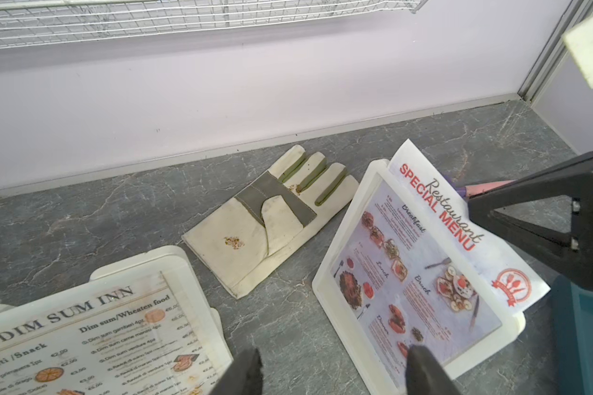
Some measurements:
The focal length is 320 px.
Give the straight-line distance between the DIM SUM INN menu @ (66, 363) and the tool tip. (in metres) ~0.246 m
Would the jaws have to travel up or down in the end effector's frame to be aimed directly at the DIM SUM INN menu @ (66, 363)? down
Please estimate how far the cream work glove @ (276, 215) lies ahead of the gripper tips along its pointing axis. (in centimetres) ~35.8 cm
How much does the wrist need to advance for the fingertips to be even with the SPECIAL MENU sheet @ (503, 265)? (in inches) ~3.9 in
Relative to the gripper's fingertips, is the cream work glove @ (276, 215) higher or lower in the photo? higher
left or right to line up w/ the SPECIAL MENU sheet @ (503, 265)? right
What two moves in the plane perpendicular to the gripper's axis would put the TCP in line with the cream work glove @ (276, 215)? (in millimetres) 77 mm to the left, 172 mm down
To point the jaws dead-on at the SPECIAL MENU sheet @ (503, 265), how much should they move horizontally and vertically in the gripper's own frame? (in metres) 0.114 m to the right, 0.048 m down
